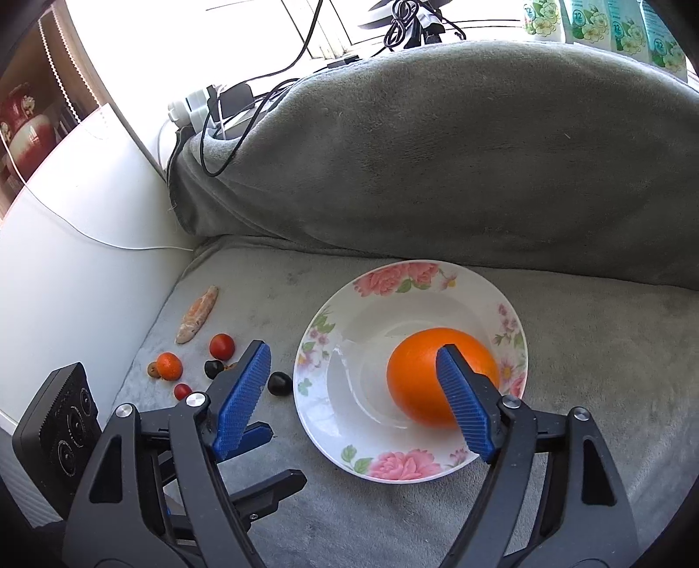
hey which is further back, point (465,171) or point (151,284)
point (151,284)
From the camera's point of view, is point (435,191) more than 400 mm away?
nope
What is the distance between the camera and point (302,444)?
around 198 mm
